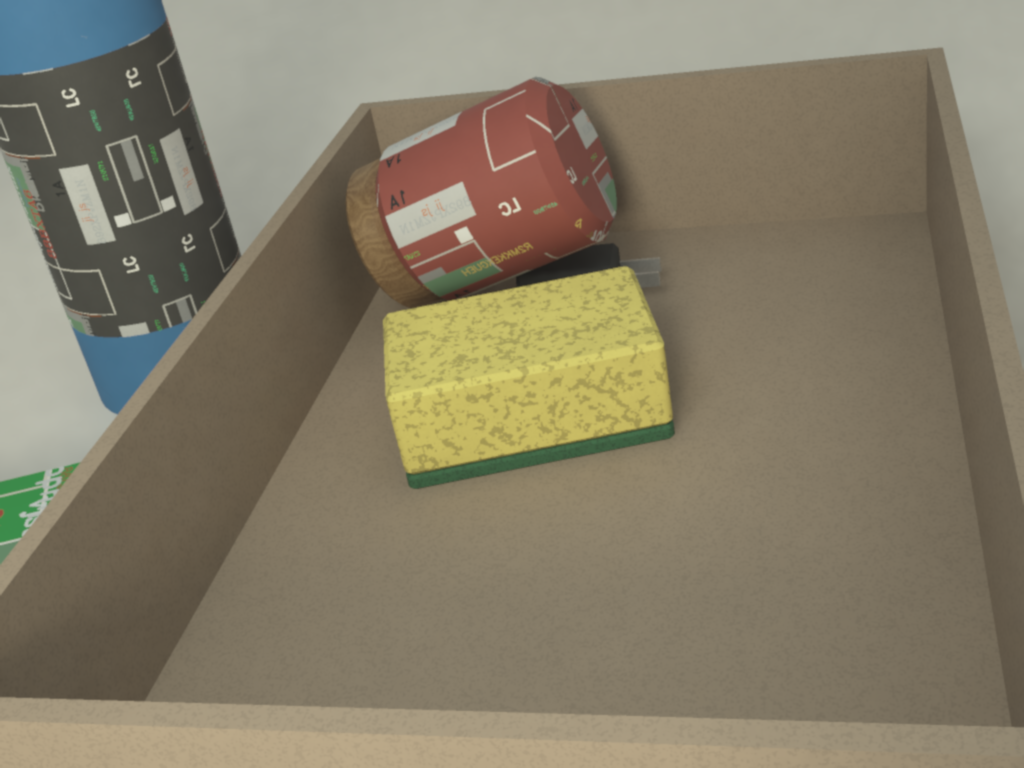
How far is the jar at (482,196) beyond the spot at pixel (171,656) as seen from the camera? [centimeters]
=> About 9.1 cm.
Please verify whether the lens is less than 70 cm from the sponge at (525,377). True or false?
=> True.
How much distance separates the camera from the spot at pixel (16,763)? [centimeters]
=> About 29.2 cm.
